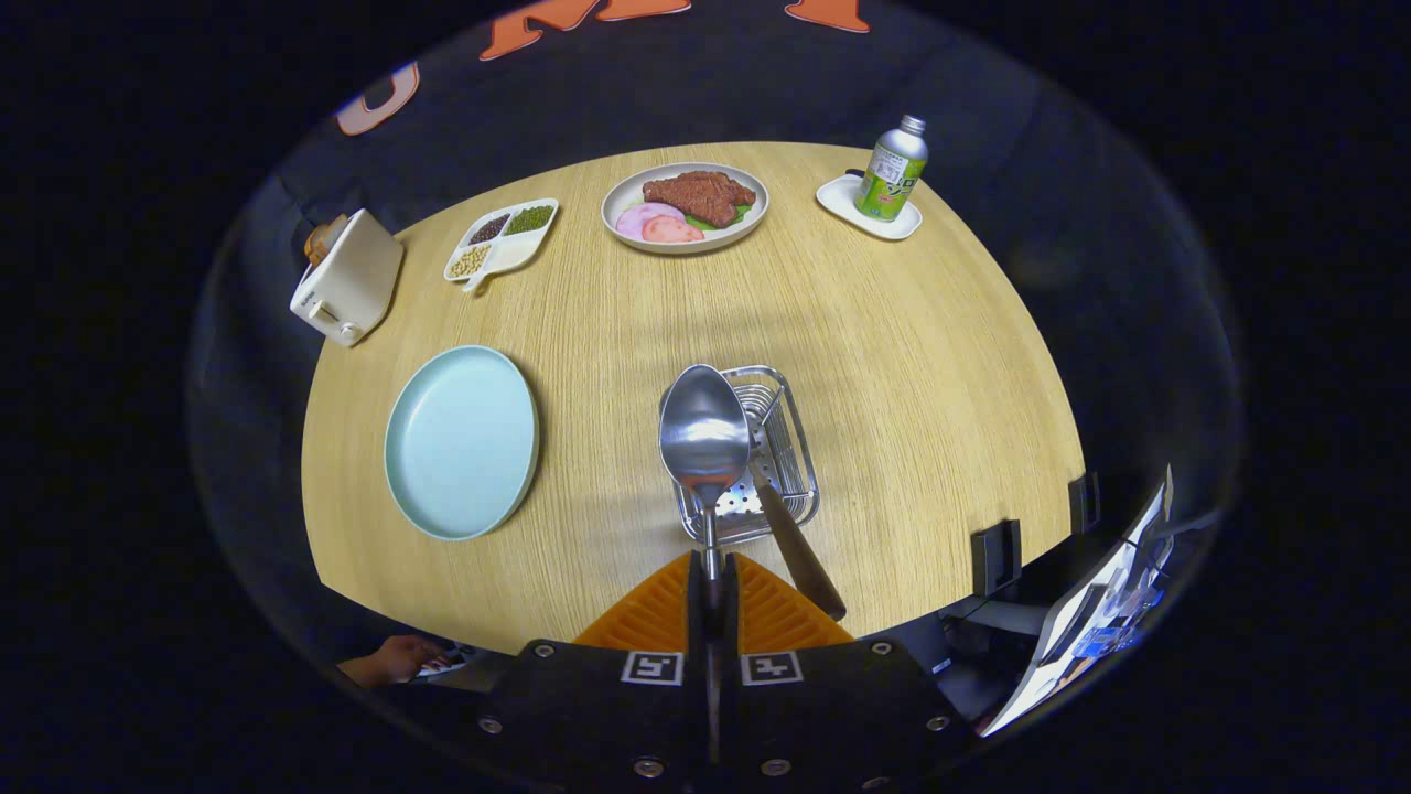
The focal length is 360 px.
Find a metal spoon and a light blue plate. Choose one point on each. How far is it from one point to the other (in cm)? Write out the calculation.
Metal spoon: at (702, 411), depth ≈ 15.8 cm
Light blue plate: at (463, 422), depth ≈ 30.2 cm
Difference across the image ≈ 24.9 cm
Depth difference = 30.2 - 15.8 = 14.4 cm
Total distance = √(difference across the image² + depth difference²) = √(24.9² + 14.4²) = 28.8 cm
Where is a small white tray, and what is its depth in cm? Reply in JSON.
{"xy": [835, 194], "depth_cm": 39.3}
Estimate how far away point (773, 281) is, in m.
0.35
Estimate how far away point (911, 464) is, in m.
0.28
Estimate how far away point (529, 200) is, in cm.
44.2
